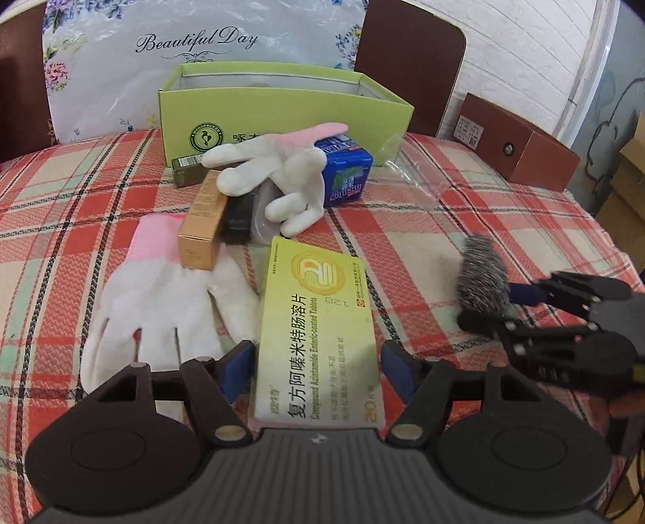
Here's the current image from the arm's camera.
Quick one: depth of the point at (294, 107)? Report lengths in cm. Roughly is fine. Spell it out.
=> Twenty-seven centimetres.
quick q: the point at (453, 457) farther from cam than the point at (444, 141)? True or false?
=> False.
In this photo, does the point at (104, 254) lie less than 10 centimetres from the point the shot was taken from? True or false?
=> False.
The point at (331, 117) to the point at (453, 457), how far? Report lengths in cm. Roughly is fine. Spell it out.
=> Thirty-one centimetres.
